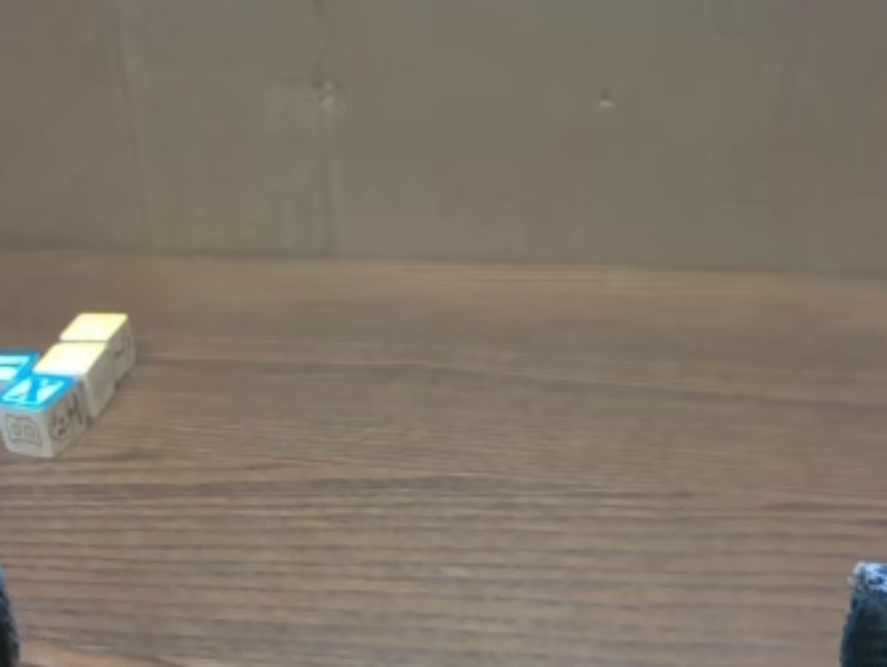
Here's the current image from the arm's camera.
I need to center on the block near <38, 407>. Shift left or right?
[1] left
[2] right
1
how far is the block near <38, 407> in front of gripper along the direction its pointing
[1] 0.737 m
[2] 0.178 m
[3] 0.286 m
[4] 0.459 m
3
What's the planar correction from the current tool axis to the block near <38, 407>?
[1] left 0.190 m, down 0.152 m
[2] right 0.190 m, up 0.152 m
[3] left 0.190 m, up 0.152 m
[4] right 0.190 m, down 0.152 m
1
